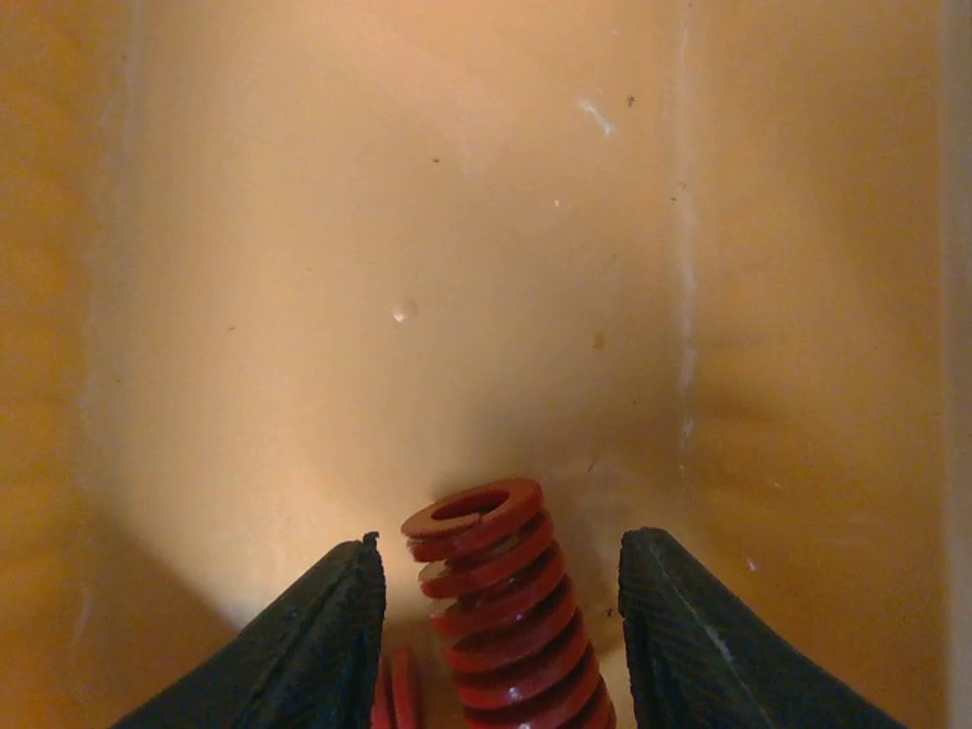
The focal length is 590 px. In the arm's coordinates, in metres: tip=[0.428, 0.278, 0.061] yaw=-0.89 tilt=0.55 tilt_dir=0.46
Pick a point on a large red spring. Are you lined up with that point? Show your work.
Large red spring: at (521, 659)
Going straight down, the gripper lands at: (479, 547)
Gap right in the image ≈ 0.008 m
Gap up in the image ≈ -0.021 m
Image right, in the arm's axes = (cos(yaw), sin(yaw)) = (cos(-0.89), sin(-0.89)) = (0.629, -0.777)
Image up, in the arm's axes = (-sin(yaw), cos(yaw)) = (0.777, 0.629)
Move = gap right · image right + gap up · image up = 0.008 · (0.629, -0.777) + (-0.021) · (0.777, 0.629) = (-0.011, -0.019) m
Goal = tip + move = (0.428, 0.278) + (-0.011, -0.019) = (0.417, 0.259) m
Length of the move = √((-0.011)² + (-0.019)²) = 0.022 m
Lined up (within 0.02 m)? 0.022 ≥ 0.02, so no
